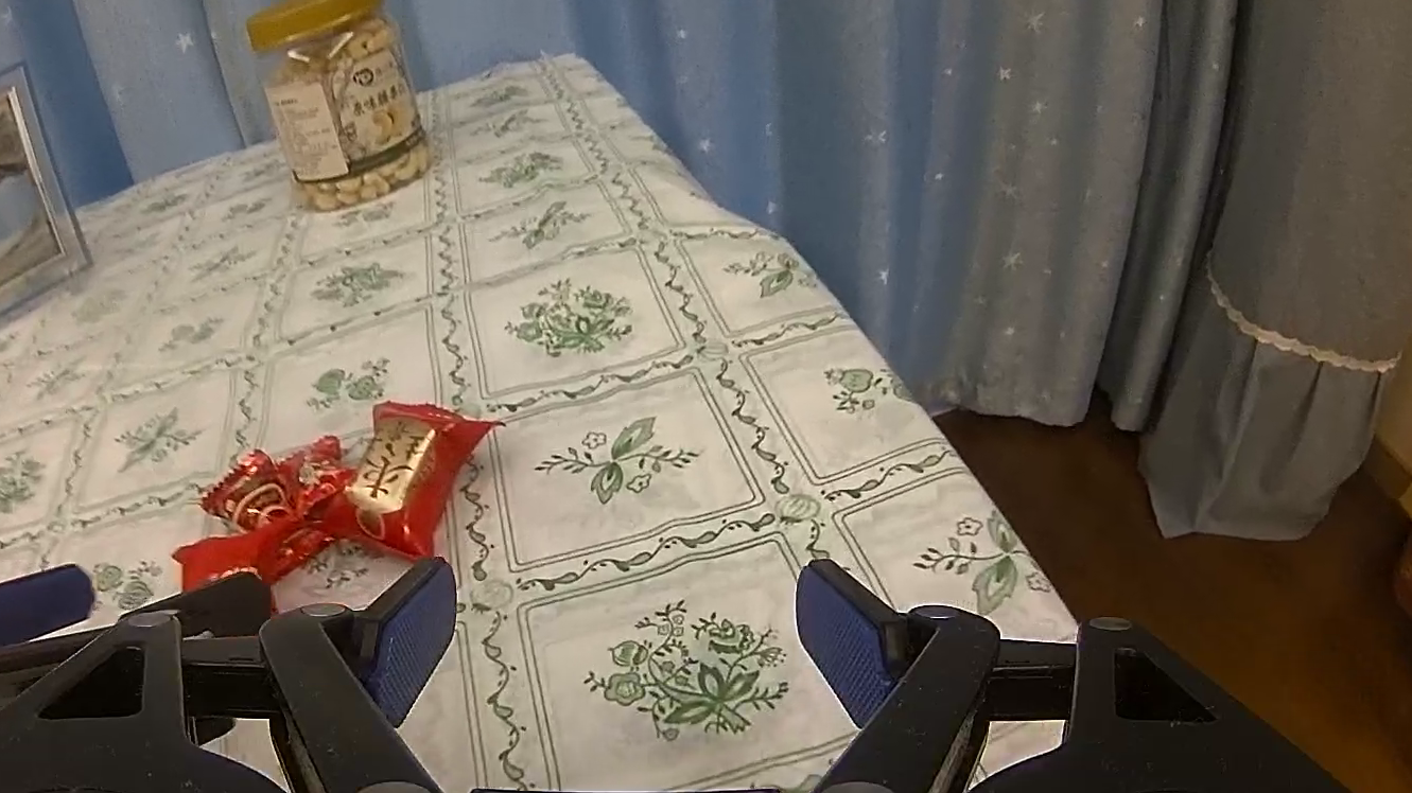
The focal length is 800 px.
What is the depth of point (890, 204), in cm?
87.3
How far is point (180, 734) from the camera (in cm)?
6.0
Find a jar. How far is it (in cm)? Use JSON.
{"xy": [329, 49], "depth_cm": 43.7}
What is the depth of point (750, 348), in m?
0.314
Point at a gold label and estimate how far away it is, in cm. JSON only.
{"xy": [394, 461], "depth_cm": 25.1}
